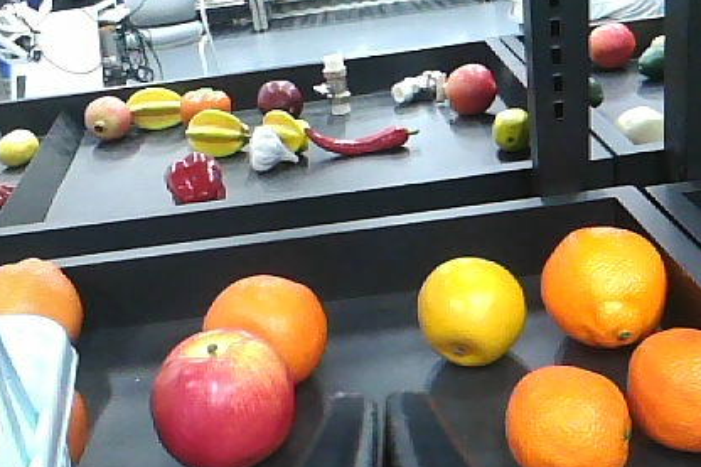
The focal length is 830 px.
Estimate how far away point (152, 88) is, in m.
1.522
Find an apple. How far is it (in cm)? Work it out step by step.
Pixel: (221, 400)
Edge pixels: (150, 402), (294, 402)
Apparent size = 294 − 150 = 144 px
Actual size ≈ 9.3 cm
Depth = focal length × actual size ÷ apparent size = 830 × 9.3 ÷ 144 = 53.6 cm
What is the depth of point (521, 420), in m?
0.497
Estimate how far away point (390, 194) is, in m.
0.876
